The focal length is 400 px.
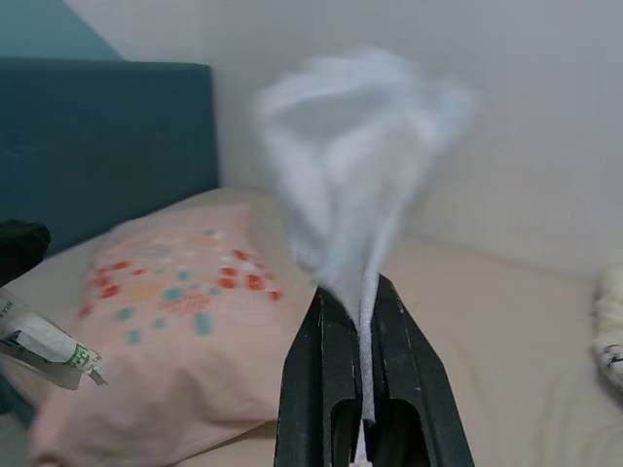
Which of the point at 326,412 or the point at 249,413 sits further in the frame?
the point at 249,413

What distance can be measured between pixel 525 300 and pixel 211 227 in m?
0.71

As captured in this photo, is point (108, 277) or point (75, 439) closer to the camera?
point (75, 439)

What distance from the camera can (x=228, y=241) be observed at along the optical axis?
0.81 meters

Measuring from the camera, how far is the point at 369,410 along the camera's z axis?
7.1 centimetres

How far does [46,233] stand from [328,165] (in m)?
0.17

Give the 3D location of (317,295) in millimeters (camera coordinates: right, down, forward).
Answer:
(1, 15, 85)

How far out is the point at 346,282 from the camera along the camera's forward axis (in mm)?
84

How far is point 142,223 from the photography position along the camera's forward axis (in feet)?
2.92

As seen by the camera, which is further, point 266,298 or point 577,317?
point 577,317

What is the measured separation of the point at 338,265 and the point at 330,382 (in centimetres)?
2.7

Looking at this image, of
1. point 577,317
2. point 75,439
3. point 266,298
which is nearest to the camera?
point 75,439

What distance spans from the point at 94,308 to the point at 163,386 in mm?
187

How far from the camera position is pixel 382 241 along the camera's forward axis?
8.9 cm

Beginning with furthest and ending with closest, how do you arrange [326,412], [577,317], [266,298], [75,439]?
[577,317], [266,298], [75,439], [326,412]

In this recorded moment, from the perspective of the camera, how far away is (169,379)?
0.50 metres

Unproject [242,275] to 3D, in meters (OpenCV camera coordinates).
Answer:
(-0.122, 0.084, 0.691)

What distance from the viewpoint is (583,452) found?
562mm

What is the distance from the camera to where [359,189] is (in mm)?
99

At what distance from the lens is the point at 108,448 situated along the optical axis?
477 millimetres

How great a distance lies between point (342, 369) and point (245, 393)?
19.31 inches

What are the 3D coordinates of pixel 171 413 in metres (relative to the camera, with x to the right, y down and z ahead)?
(-0.177, 0.234, 0.493)

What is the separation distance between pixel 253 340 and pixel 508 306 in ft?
1.93
